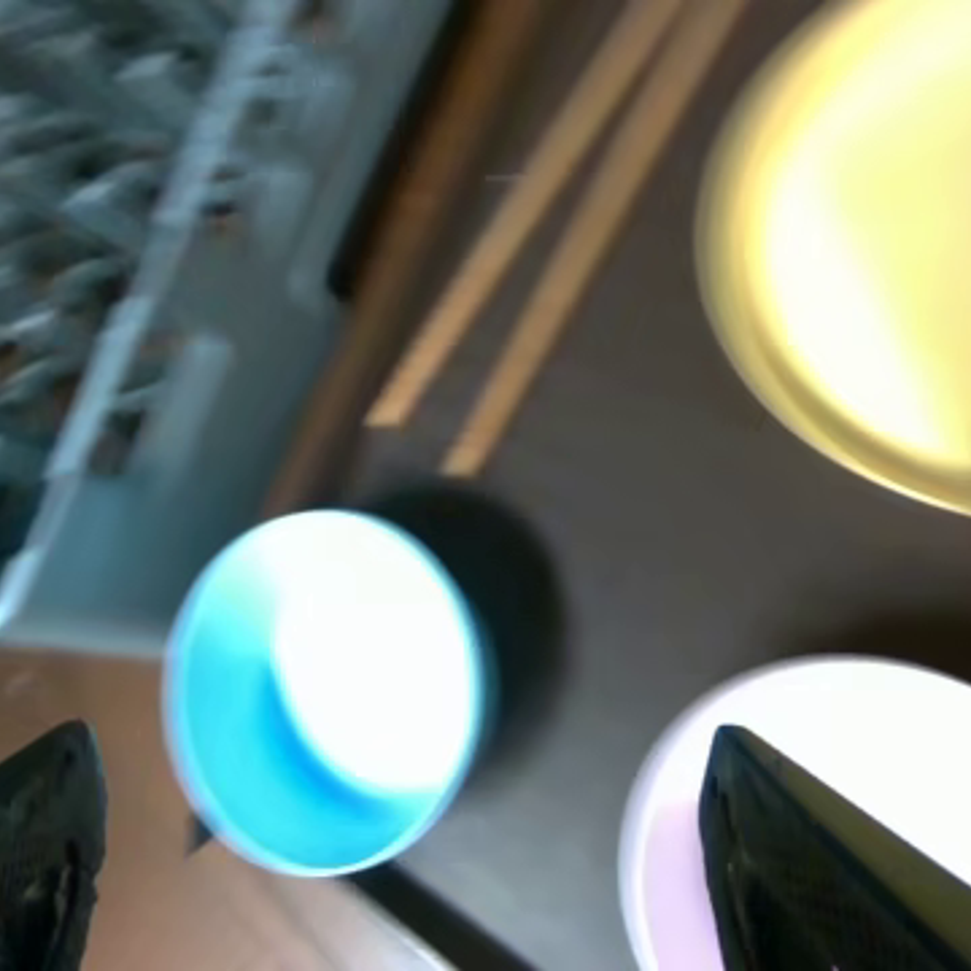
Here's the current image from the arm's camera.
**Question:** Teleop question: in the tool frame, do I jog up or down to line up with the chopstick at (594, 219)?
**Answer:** Up.

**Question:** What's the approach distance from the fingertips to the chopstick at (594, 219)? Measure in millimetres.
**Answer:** 268 millimetres.

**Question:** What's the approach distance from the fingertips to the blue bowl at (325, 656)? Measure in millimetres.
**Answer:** 211 millimetres.

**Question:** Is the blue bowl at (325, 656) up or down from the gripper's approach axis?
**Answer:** Down.

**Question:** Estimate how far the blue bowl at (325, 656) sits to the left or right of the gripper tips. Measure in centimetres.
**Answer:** Left: 2.7 centimetres.

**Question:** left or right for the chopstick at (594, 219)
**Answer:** Right.

